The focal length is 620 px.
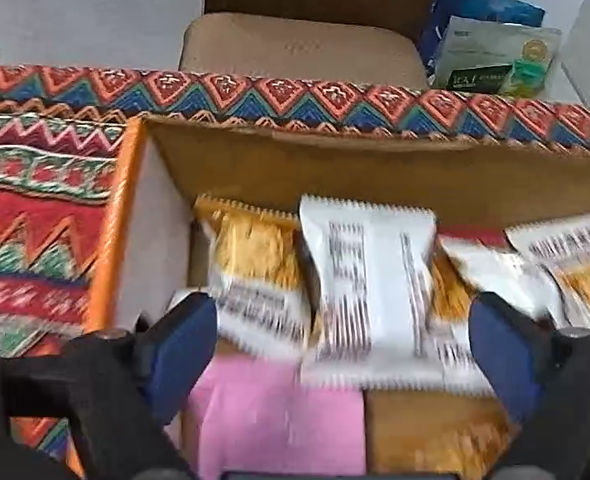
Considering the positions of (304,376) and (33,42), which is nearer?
(304,376)

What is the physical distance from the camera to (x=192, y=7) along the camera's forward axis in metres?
1.77

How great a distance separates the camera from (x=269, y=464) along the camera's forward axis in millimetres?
217

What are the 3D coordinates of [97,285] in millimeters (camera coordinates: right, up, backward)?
(-64, -16, -195)

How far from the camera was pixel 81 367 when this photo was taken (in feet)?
0.31

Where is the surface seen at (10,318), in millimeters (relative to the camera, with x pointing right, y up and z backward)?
(-128, -38, -258)

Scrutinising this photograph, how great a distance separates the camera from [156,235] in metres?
0.24

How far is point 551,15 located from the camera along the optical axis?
4.631 feet

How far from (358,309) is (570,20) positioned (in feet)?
4.47

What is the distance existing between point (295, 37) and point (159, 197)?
697 mm

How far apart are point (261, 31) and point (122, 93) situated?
57.3 cm

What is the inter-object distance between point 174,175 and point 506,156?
0.505 ft

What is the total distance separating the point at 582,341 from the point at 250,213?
192 mm

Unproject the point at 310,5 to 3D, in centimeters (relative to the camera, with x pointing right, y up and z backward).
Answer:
(2.1, 36.2, -91.2)

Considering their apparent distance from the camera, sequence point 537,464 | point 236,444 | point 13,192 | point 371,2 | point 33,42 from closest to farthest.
point 537,464 < point 236,444 < point 13,192 < point 371,2 < point 33,42

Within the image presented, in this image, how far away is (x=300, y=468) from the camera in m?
0.22

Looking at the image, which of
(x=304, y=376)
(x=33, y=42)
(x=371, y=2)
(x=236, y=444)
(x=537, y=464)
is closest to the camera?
(x=537, y=464)

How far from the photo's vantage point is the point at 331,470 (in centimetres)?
21.9

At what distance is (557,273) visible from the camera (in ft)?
0.98

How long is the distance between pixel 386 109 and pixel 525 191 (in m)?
0.12

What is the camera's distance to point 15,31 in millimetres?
1590

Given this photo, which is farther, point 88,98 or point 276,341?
point 88,98

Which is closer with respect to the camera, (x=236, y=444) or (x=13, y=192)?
(x=236, y=444)
